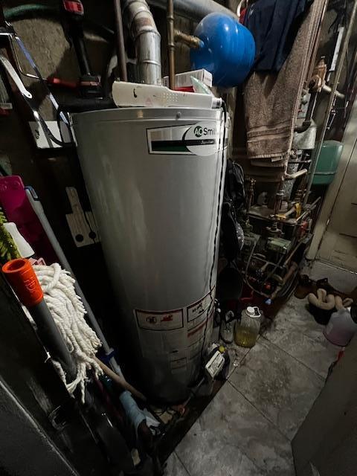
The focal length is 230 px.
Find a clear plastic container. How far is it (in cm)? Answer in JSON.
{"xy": [248, 327], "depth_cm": 149.2}
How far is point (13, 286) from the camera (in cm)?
45.3
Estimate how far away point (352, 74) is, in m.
1.483
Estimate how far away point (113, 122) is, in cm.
57.5
